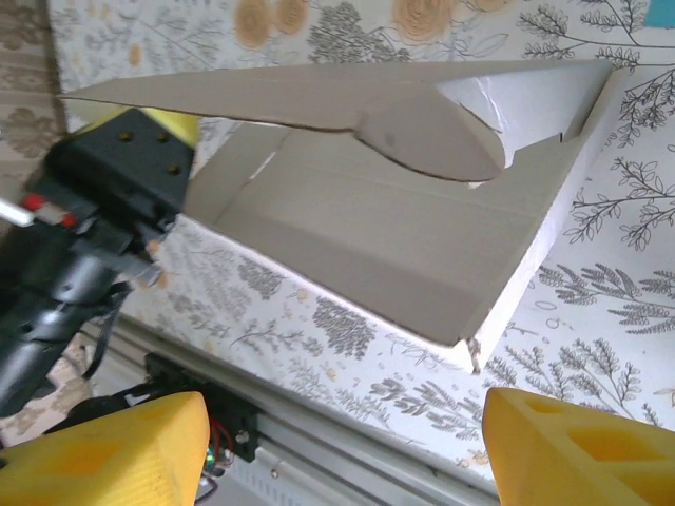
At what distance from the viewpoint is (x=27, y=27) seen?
550 millimetres

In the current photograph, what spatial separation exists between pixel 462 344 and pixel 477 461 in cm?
21.3

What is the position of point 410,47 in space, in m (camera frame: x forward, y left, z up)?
(0.255, -0.044, 0.127)

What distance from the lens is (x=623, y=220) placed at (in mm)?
210

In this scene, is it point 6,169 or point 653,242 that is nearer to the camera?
point 653,242

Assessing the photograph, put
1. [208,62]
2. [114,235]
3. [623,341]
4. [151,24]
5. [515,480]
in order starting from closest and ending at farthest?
1. [515,480]
2. [114,235]
3. [623,341]
4. [208,62]
5. [151,24]

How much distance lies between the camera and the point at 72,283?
0.205 m

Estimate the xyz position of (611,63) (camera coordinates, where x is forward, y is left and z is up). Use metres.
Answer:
(0.196, -0.130, 0.091)

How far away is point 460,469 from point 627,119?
251 millimetres

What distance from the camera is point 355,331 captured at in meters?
0.328

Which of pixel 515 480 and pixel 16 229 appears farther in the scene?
pixel 16 229

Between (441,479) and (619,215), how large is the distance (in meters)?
0.227

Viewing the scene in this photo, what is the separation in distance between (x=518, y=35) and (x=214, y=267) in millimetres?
327

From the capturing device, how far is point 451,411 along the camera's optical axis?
0.961 ft

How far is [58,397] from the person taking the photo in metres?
0.651

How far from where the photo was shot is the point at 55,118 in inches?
23.24

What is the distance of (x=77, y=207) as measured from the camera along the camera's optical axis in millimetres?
183
